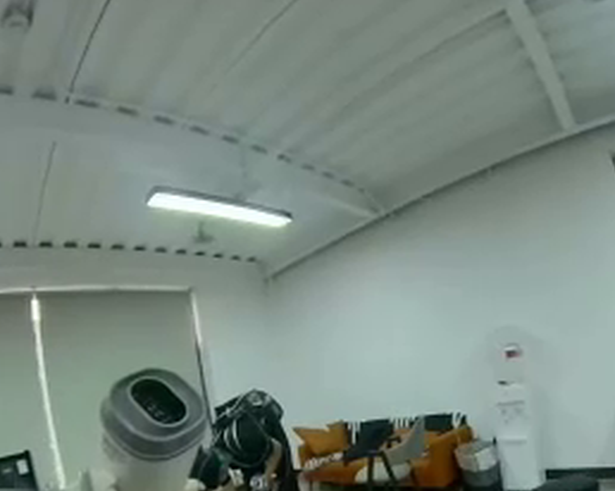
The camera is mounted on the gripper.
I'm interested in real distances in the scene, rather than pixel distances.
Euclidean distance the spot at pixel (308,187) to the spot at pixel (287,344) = 6.9 ft.
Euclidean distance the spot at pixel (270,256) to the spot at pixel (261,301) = 1.9 ft.
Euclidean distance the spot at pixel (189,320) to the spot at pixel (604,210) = 13.7 ft.
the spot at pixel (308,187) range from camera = 10.3 ft.
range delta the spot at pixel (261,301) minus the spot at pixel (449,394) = 6.2 ft.
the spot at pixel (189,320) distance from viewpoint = 13.6 ft.
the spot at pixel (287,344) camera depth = 14.4 ft.
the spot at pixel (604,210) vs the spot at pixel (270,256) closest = The spot at pixel (604,210).
